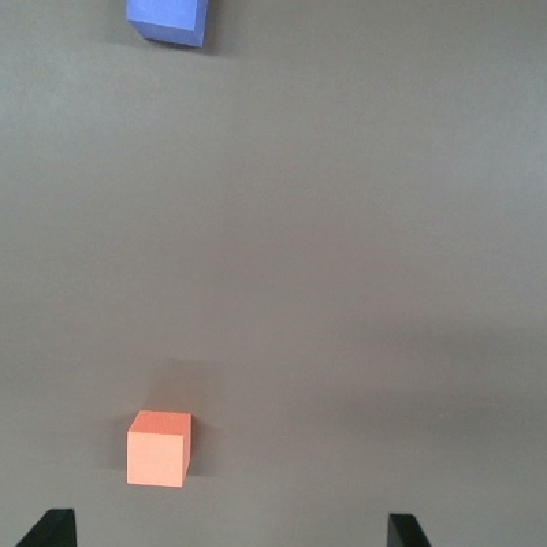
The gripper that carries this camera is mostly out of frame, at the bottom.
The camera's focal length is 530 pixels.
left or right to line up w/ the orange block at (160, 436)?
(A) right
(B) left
(B)
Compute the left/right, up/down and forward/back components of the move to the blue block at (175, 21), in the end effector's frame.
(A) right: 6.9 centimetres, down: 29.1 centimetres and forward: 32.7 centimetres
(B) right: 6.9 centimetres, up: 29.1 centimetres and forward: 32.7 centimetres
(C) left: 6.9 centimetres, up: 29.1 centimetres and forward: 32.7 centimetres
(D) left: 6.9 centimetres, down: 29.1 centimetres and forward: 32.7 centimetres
(C)
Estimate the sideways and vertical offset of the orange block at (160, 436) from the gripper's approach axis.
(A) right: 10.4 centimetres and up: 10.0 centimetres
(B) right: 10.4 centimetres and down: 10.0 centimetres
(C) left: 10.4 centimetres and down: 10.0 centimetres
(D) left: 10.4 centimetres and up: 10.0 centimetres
(C)
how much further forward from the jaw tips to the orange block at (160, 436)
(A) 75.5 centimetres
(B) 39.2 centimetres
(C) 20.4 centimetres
(B)
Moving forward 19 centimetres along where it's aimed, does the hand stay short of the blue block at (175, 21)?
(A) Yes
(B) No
(A)
